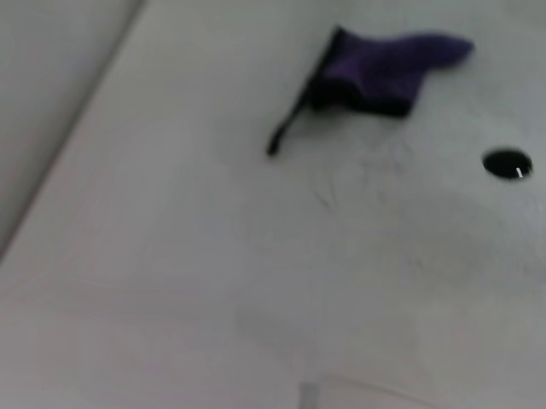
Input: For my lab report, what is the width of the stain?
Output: 34 mm
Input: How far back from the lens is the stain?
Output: 391 mm
